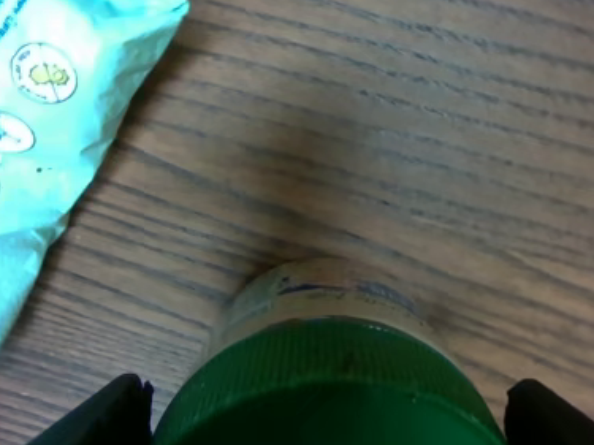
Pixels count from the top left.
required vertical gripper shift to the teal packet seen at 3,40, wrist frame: 6.1 cm up
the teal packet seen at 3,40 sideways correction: 7.0 cm to the left
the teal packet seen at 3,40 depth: 10.4 cm
